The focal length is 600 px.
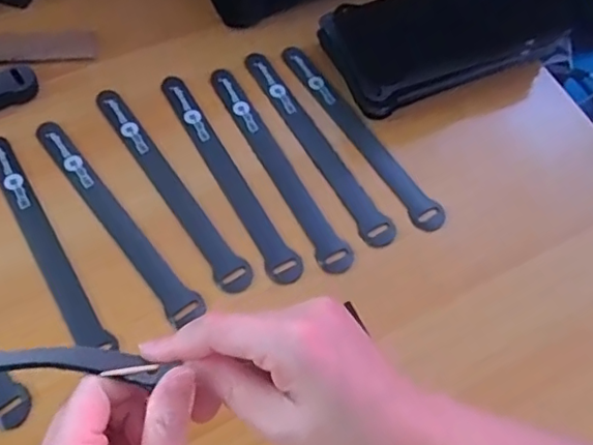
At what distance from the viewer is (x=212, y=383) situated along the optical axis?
10.59 inches

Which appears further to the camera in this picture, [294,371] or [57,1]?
[57,1]

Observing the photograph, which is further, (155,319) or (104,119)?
(104,119)

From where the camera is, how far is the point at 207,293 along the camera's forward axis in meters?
0.420

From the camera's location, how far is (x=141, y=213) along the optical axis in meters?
0.445

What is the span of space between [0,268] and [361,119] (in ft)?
0.986

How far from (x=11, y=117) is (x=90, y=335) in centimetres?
19.9

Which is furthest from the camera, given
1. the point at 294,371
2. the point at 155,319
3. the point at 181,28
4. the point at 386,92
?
the point at 181,28

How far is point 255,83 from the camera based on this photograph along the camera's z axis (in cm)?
51.3

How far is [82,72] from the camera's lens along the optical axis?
502mm

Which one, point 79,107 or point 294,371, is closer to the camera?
point 294,371

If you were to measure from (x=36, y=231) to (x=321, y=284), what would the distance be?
0.210 meters

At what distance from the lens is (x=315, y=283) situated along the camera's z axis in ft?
1.410

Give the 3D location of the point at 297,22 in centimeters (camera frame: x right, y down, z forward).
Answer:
(0.1, -18.4, 54.8)

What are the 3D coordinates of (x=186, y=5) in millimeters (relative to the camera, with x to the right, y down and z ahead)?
(-103, -204, 561)

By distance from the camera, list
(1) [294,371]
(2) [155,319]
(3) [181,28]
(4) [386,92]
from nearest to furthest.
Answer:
(1) [294,371]
(2) [155,319]
(4) [386,92]
(3) [181,28]

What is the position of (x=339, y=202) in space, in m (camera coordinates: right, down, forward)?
(0.034, -0.016, 0.462)

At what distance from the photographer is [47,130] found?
1.557ft

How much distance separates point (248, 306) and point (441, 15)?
0.423 meters

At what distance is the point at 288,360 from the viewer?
0.831 feet

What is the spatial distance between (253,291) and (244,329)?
169mm

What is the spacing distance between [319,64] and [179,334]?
1.080 feet

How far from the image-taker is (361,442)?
0.838 ft
